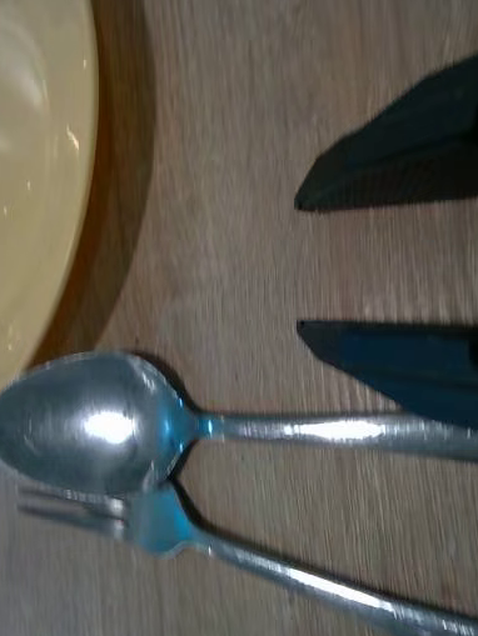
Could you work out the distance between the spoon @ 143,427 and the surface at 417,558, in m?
0.068 m
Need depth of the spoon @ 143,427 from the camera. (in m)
0.127 m
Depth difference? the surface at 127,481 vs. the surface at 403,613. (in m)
0.034 m
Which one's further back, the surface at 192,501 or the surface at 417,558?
the surface at 192,501
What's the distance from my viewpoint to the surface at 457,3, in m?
0.096 m
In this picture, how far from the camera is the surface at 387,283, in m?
0.101 m
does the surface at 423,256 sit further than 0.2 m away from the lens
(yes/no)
no
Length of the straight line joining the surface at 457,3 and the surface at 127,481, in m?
0.128 m
